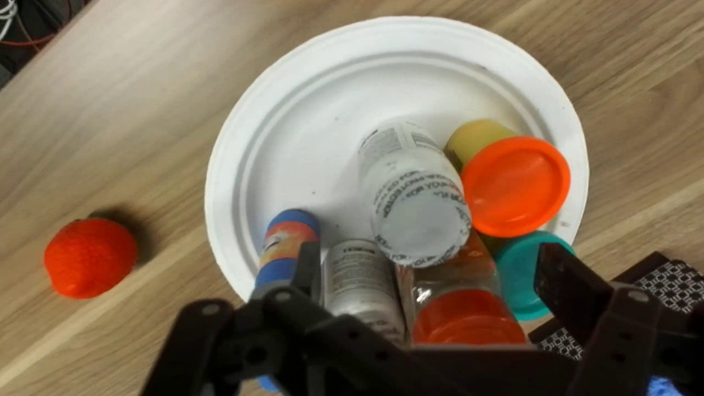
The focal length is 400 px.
1. closest to cam between the spot at (46, 182) and the spot at (484, 149)?
spot at (484, 149)
2. Which one is more distant from the lens: the teal-lidded tub at (520, 278) or the spot at (281, 219)?
spot at (281, 219)
3. In this picture, how far from the camera is the spot at (86, 183)? Measure in inches.
9.3
